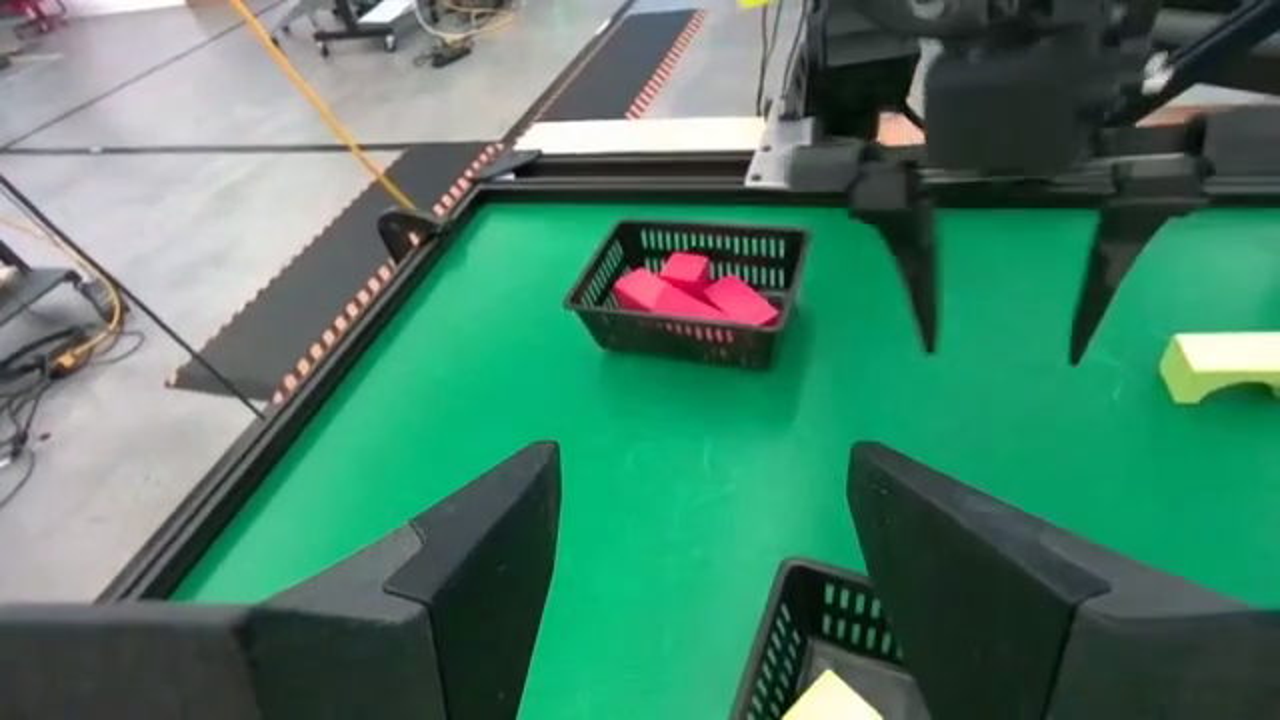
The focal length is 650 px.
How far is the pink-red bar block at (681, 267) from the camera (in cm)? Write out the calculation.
Physical size ≈ 3.7 cm
Opposite edges: (666, 260), (709, 281)
Apparent size = √((709 - 666)² + (281 - 260)²) = 48 px
Depth = focal length · physical size / apparent size = 650 · 3.7 / 48 = 50.1 cm
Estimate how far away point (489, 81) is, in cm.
328.8
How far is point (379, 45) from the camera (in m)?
4.07
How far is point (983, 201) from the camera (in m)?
0.53
